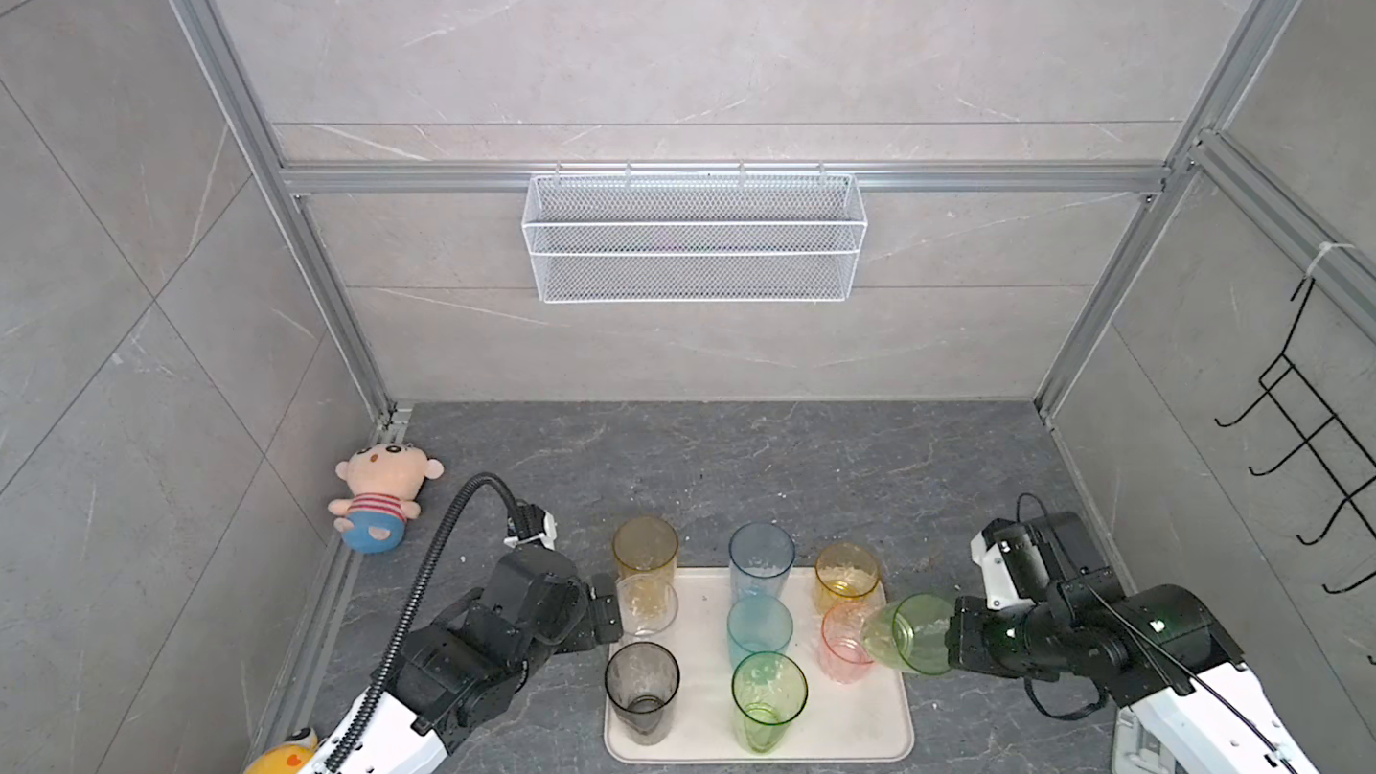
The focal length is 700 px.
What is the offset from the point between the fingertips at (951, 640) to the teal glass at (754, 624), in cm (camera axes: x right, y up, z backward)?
-18.7, -3.3, -22.0
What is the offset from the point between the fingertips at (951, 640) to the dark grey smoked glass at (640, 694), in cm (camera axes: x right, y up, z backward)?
-34.0, -10.6, -14.4
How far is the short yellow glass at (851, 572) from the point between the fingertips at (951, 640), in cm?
22.4
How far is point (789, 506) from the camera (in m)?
1.099
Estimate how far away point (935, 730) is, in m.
0.875
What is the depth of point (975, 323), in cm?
114.9
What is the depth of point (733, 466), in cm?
115.0
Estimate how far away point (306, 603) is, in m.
1.043
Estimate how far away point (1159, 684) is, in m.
0.457
